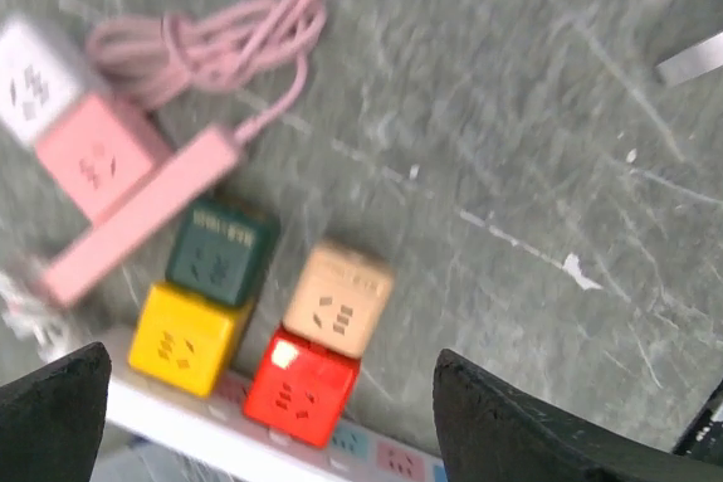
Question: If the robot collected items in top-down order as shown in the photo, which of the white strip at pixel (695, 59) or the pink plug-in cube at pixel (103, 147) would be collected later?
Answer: the pink plug-in cube

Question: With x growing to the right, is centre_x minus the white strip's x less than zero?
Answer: yes

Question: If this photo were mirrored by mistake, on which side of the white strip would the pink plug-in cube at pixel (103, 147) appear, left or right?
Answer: right

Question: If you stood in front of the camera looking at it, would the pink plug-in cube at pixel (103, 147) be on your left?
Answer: no

